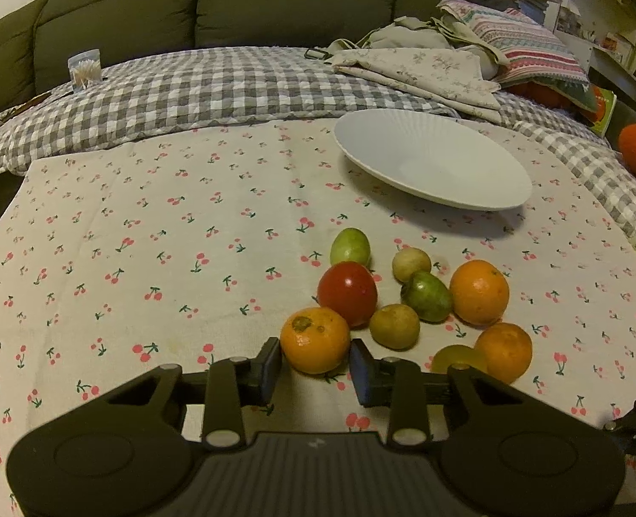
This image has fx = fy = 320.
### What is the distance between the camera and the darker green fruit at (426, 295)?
Its depth is about 18.1cm.

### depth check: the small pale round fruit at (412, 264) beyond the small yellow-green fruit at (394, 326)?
Yep

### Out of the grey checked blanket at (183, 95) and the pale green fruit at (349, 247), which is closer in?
The pale green fruit is nearer the lens.

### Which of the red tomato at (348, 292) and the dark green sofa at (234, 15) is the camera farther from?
That's the dark green sofa.

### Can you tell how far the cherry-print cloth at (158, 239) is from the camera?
Looks like 23.4cm.

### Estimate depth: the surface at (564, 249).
It's about 25.4cm away.

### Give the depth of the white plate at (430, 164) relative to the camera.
Depth: 33.8cm.

